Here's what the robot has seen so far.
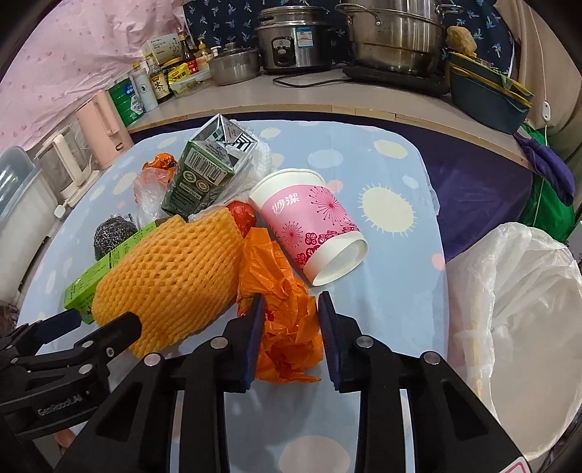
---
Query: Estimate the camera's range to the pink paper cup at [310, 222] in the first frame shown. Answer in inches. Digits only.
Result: 6.0
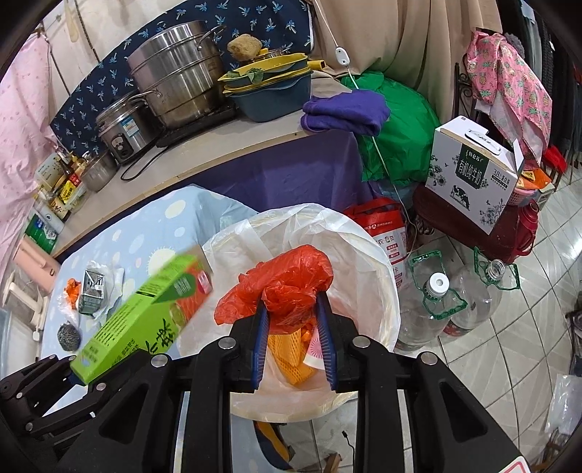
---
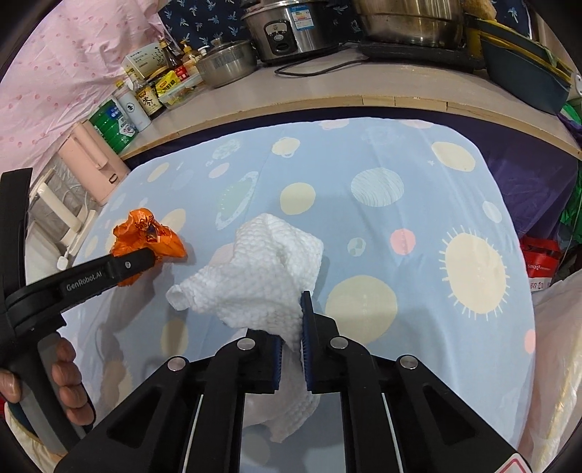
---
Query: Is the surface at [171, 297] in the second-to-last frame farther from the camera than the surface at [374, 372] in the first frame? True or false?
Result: true
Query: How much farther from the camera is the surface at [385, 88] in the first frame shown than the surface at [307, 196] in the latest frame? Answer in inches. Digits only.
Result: 8.6
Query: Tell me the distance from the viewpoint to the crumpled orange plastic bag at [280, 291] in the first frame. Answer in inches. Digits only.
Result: 4.7
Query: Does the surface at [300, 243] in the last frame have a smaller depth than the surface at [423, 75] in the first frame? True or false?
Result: true
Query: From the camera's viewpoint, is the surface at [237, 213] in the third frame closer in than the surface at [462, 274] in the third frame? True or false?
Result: false
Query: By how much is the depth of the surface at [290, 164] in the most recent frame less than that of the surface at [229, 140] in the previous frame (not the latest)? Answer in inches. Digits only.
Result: 10.1
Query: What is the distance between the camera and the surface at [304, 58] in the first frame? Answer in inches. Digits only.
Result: 20.3
